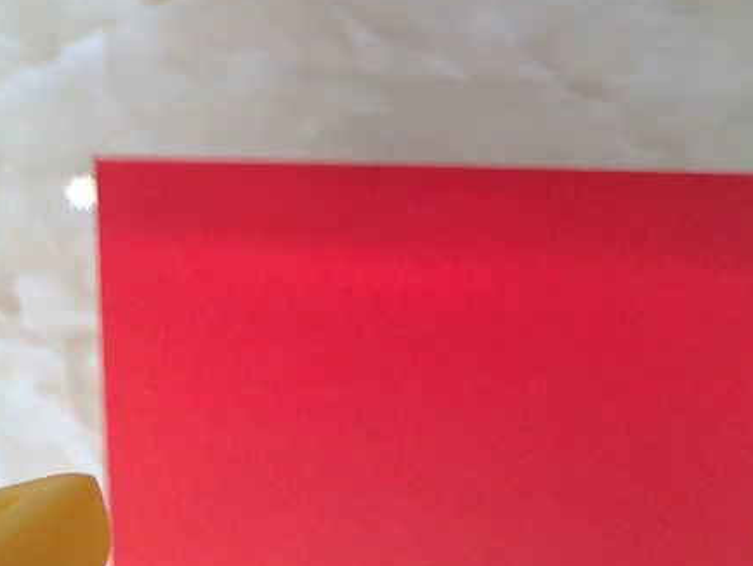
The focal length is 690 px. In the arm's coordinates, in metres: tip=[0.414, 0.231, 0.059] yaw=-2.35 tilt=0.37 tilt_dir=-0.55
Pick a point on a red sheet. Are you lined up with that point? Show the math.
Red sheet: at (441, 414)
Where the gripper would land: (459, 397)
Gap right in the picture: about -0.004 m
Gap up in the picture: about -0.004 m
Picture right, in the arm's axes = (cos(yaw), sin(yaw)) = (cos(-2.35), sin(-2.35)) = (-0.703, -0.711)
Picture up, in the arm's axes = (-sin(yaw), cos(yaw)) = (0.711, -0.703)
Move = gap right * picture right + gap up * picture up = -0.004 * (-0.703, -0.711) + (-0.004) * (0.711, -0.703) = (0.000, 0.006) m
Target = tip + move = (0.414, 0.231) + (0.000, 0.006) = (0.414, 0.237) m
Distance to move = sqrt(0.000^2 + 0.006^2) = 0.006 m
Lined up (within 0.02 m)? 0.006 < 0.02, so yes
